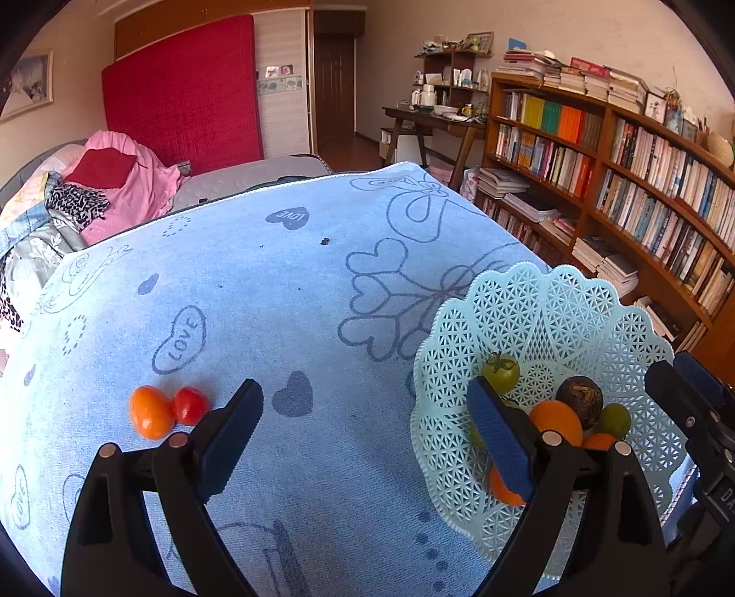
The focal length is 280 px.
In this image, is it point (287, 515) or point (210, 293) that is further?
point (210, 293)

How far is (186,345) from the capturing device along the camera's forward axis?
218mm

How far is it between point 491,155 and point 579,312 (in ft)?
5.53

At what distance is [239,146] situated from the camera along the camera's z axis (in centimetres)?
236.5

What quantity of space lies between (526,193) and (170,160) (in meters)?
3.16

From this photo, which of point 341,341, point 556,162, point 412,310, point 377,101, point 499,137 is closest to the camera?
point 341,341

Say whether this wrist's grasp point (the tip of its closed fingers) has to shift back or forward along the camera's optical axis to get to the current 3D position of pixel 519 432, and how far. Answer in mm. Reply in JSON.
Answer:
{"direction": "back", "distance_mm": 58}

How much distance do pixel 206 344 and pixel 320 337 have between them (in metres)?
0.10

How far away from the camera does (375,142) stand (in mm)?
3964

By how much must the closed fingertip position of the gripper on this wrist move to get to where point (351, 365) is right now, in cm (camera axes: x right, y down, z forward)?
(-1.0, 1.2, 8.0)

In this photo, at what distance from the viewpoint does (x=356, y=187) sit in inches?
17.92

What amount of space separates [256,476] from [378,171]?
0.55m

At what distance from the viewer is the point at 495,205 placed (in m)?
1.61

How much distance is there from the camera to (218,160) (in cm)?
235.9

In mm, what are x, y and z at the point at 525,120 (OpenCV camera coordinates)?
(915, -1044, 1168)

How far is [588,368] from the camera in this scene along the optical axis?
0.18 m

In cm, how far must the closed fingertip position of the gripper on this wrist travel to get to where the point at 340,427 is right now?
6.7

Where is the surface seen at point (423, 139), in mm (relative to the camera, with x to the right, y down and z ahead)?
(593, -1639, 2458)

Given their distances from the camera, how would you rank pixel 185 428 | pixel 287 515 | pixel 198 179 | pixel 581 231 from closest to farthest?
pixel 287 515
pixel 185 428
pixel 581 231
pixel 198 179

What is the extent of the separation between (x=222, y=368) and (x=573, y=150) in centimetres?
157.0

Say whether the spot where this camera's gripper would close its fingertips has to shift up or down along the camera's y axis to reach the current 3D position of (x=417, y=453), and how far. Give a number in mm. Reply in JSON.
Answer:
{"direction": "down", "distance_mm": 34}

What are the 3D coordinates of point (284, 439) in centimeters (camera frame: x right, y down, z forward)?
(-5.3, 9.0, 16.6)

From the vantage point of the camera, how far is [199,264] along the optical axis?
0.998 ft

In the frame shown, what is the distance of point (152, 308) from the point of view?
0.813ft

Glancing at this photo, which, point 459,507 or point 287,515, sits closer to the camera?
point 459,507

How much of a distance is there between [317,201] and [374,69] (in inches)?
175.71

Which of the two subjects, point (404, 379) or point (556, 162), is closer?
point (404, 379)
